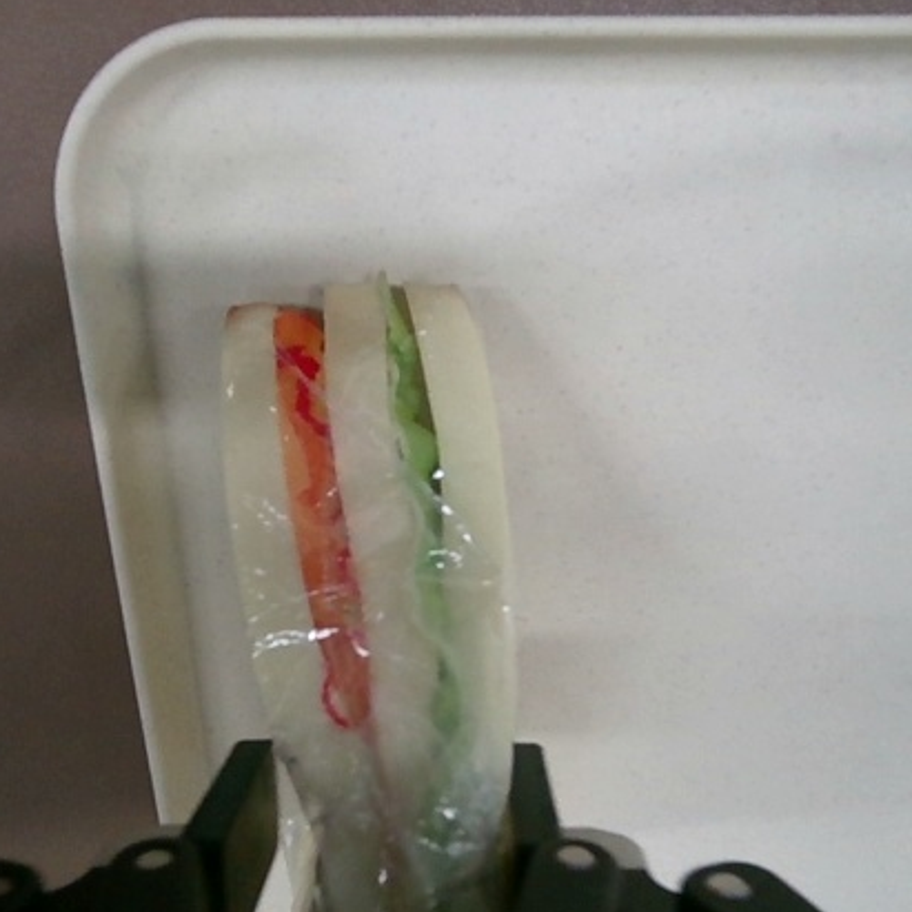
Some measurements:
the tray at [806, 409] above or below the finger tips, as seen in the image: above
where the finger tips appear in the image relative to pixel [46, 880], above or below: above
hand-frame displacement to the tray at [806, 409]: 3.5 inches to the right / 2.7 inches up / 1.3 inches forward
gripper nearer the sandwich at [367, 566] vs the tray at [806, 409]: the sandwich
